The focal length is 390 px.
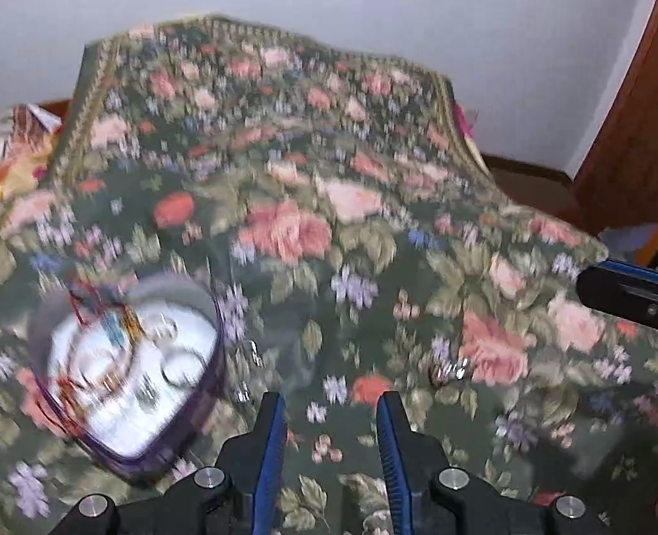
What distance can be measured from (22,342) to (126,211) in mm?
117

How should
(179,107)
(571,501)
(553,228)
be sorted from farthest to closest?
1. (179,107)
2. (553,228)
3. (571,501)

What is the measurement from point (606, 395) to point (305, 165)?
0.285 metres

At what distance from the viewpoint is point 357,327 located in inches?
8.82

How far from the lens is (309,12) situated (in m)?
1.220

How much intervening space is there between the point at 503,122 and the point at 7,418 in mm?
2079

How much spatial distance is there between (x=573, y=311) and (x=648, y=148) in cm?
189.9

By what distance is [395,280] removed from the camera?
24.4 cm

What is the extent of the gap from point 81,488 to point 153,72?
0.574 m

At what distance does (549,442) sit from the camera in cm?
18.6

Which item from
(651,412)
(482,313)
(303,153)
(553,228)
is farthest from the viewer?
(303,153)

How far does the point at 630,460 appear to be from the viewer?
0.508 feet

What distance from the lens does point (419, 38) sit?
136.6cm

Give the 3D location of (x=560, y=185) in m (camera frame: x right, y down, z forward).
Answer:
(1.403, -0.535, 2.051)

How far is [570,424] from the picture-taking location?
18.8 centimetres

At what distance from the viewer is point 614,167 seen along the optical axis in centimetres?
162.3

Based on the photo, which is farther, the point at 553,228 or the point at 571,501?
the point at 553,228

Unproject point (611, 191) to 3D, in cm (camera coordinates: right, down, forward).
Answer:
(149.1, -44.5, 165.5)

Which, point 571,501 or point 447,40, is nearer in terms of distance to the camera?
point 571,501

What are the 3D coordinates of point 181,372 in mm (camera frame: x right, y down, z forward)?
(-65, 45, 159)

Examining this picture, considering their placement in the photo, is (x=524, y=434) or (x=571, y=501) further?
(x=524, y=434)

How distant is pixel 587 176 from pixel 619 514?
223.6 cm

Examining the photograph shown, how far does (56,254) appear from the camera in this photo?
213 millimetres
